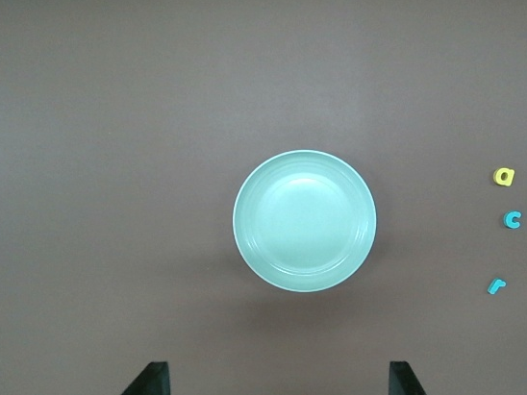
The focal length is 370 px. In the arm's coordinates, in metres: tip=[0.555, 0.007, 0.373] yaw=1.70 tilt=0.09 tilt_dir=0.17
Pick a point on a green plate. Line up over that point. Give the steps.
Green plate: pixel (304, 214)
Going straight down, the gripper lands at: (295, 227)
Error right in the picture ≈ 0.012 m
Error up in the picture ≈ 0.018 m
Picture right, in the arm's axes = (cos(yaw), sin(yaw)) = (cos(1.70), sin(1.70)) = (-0.129, 0.992)
Picture up, in the arm's axes = (-sin(yaw), cos(yaw)) = (-0.992, -0.129)
Move = error right × picture right + error up × picture up = 0.012 × (-0.129, 0.992) + 0.018 × (-0.992, -0.129) = (-0.019, 0.010) m
Goal = tip + move = (0.555, 0.007) + (-0.019, 0.010) = (0.536, 0.017) m
Length of the move = √((-0.019)² + 0.010²) = 0.021 m
Already lined up (within 0.02 m)? 0.021 ≥ 0.02, so no
